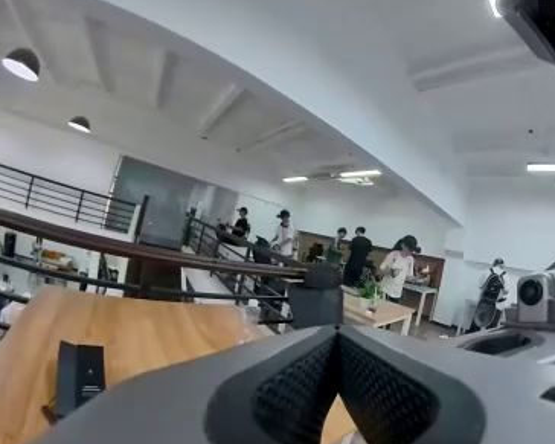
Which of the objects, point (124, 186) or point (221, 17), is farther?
point (124, 186)

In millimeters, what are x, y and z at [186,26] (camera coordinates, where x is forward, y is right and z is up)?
(1124, -596, 1117)

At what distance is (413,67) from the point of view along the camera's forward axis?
217.3 centimetres

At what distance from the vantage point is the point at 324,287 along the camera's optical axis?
1687 millimetres

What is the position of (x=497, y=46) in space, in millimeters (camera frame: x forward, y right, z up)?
(1284, 2097, 1840)

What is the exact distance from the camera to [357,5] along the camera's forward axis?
1706 millimetres

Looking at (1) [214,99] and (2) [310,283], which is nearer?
(2) [310,283]

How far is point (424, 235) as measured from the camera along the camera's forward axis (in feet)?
14.294

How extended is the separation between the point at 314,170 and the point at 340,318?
4937 mm

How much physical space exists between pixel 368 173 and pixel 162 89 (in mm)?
5116

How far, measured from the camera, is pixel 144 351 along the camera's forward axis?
0.717 meters

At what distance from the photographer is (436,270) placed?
4.020 m

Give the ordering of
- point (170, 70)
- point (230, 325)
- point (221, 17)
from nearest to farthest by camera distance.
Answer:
point (230, 325), point (221, 17), point (170, 70)

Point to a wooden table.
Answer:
[6,386]

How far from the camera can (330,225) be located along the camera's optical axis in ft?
20.443

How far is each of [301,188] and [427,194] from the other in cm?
503.3

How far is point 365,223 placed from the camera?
554.1 cm

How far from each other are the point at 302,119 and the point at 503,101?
2675 mm

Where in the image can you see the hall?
[357,258]
